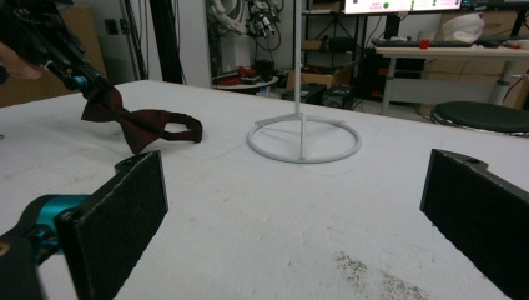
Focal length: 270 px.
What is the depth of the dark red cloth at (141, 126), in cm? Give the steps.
True size ≈ 4.9 cm
Opposite edges: (132, 149), (149, 109)
Size in pixels = √((149 − 132)² + (149 − 109)²) = 43 px
Depth = focal length × true size / size in pixels = 270 × 4.9 / 43 = 30.8 cm
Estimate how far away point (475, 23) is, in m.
1.361
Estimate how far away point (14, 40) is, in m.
0.278
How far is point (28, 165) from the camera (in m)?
0.287
